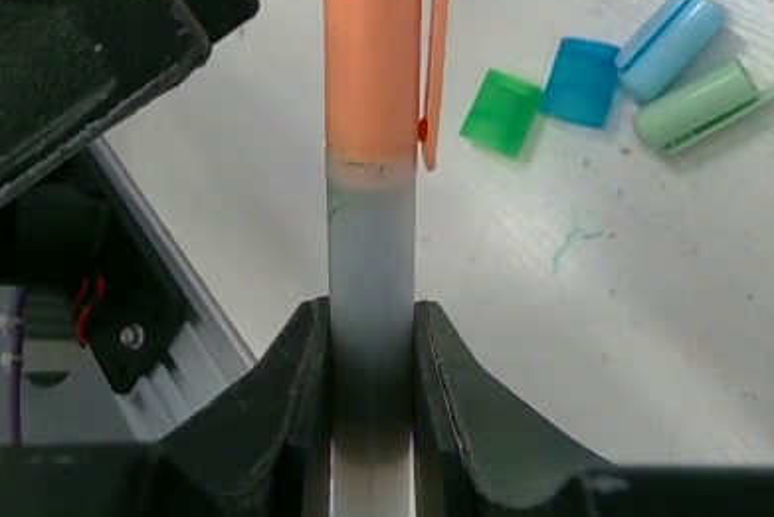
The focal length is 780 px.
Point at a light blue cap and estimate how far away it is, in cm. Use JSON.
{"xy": [670, 36], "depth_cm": 26.4}
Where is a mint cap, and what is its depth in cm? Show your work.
Position in the image: (705, 105)
Edge pixels: (642, 140), (753, 79)
Apparent size = √((753 - 642)² + (140 - 79)²) = 127 px
True size ≈ 3.9 cm
Depth = focal length × true size / apparent size = 780 × 3.9 / 127 = 24.0 cm
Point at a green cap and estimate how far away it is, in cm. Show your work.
Position in the image: (501, 111)
Edge pixels: (488, 149), (520, 78)
Apparent size = √((520 - 488)² + (149 - 78)²) = 78 px
True size ≈ 3.0 cm
Depth = focal length × true size / apparent size = 780 × 3.0 / 78 = 30.0 cm
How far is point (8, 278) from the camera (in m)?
0.42
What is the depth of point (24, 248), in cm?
41.2
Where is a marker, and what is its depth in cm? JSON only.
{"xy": [369, 278], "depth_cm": 12.0}
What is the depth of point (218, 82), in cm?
43.8
